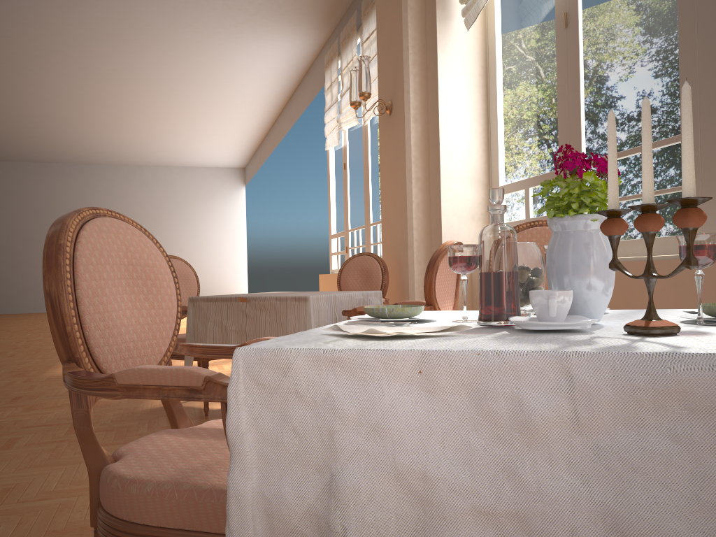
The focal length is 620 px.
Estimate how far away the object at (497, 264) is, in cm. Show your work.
Edges: (499, 187), (498, 324)
Real size ≈ 22.3 cm
Size in the image = √((499 − 498)² + (324 − 187)²) = 137 px
Depth = focal length × real size ÷ size in the image = 620 × 22.3 ÷ 137 = 100.9 cm
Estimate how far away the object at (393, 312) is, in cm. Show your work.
Edges: (363, 310), (423, 310)
Real size ≈ 11.4 cm
Size in the image = 423 − 363 = 60 px
Depth = focal length × real size ÷ size in the image = 620 × 11.4 ÷ 60 = 117.8 cm
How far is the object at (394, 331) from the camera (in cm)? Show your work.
Edges: (331, 328), (472, 328)
Real size ≈ 20.3 cm
Size in the image = 472 − 331 = 141 px
Depth = focal length × real size ÷ size in the image = 620 × 20.3 ÷ 141 = 89.3 cm
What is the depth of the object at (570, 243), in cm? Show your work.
Edges: (567, 143), (580, 315)
Real size ≈ 28.4 cm
Size in the image = √((580 − 567)² + (315 − 143)²) = 172 px
Depth = focal length × real size ÷ size in the image = 620 × 28.4 ÷ 172 = 102.4 cm
